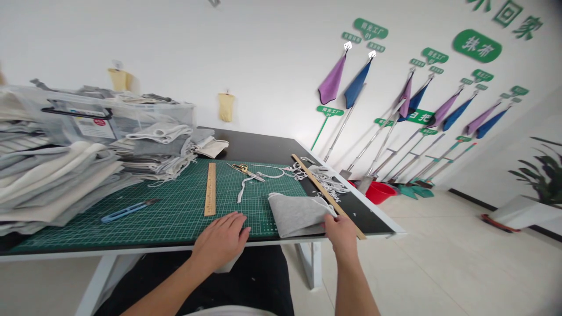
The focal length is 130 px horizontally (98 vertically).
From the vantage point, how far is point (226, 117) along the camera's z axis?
1285 millimetres

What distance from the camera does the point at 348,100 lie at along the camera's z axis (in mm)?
1349

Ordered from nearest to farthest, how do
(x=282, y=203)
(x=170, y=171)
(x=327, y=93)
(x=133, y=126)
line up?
1. (x=282, y=203)
2. (x=170, y=171)
3. (x=133, y=126)
4. (x=327, y=93)

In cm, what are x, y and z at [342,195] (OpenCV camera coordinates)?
(28.8, 23.0, 60.2)

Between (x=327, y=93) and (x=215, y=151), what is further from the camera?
(x=327, y=93)

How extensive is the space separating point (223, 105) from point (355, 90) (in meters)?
1.263

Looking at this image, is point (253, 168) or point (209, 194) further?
point (253, 168)

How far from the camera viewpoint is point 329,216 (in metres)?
0.356

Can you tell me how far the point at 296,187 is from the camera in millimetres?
570

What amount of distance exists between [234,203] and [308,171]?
0.446 metres

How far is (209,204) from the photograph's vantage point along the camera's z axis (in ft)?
1.292

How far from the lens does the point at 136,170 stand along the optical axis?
17.34 inches

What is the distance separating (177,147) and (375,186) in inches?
87.27

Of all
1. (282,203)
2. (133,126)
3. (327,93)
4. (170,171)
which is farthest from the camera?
(327,93)

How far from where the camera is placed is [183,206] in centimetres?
37.8

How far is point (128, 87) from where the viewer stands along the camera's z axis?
1030mm

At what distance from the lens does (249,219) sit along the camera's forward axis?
37.2cm

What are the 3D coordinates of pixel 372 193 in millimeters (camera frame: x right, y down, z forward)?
(1276, 648, 1819)

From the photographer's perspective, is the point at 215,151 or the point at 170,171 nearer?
the point at 170,171

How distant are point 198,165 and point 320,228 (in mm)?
565

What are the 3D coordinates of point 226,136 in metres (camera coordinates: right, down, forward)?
(-0.535, -0.286, 1.404)

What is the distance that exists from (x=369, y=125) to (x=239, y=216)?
6.177ft

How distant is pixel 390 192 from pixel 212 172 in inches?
84.67
